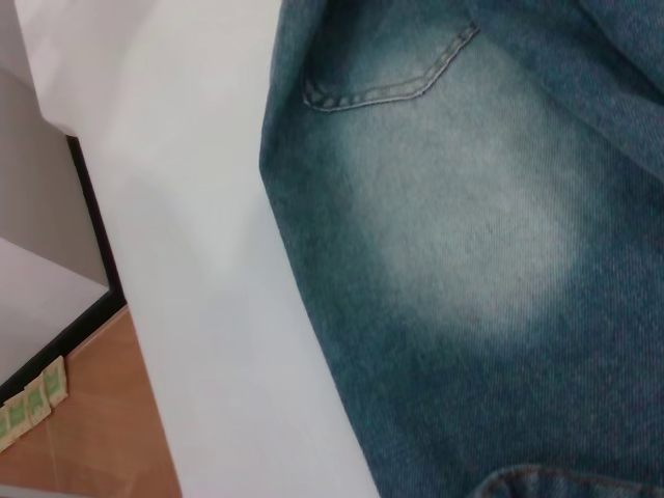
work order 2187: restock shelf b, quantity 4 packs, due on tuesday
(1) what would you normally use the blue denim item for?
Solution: wearing as clothing
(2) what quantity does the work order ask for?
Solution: 4 packs
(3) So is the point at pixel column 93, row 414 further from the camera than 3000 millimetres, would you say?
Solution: No.
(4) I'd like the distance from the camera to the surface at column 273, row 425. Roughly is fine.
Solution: 258 millimetres.
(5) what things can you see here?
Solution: a piece of denim clothing, a white tabletop, a brownish floor, a black strip and some small pale and green pieces in a row.
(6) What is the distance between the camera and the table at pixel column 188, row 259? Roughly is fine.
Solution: 326 millimetres.
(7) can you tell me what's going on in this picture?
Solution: a faded blue denim garment is lying on a white surface, with a brownish floor and a dark-edged wall or panel off to the left.
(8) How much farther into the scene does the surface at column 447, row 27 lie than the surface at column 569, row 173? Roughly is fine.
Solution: 58 millimetres.
